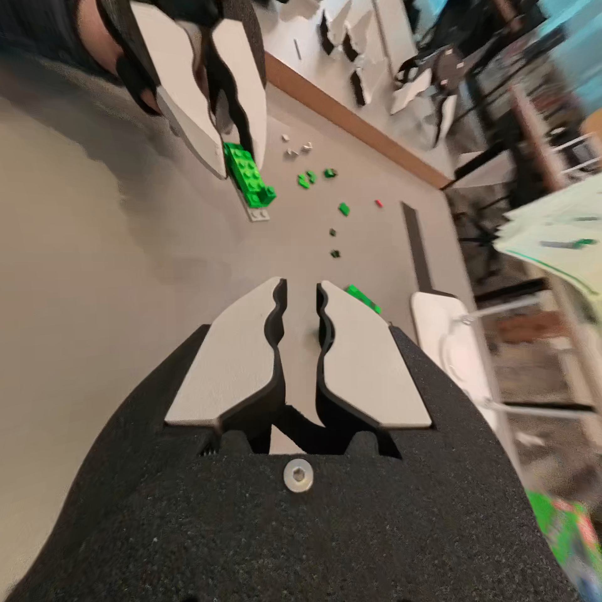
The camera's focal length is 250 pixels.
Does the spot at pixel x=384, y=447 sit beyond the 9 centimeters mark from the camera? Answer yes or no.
No.
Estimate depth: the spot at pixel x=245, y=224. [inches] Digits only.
10.9
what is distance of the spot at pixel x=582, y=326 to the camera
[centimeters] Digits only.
27.2
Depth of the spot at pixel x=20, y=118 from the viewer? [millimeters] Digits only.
193
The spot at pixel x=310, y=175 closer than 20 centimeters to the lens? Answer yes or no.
No.
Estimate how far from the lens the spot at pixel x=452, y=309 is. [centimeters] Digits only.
45.9
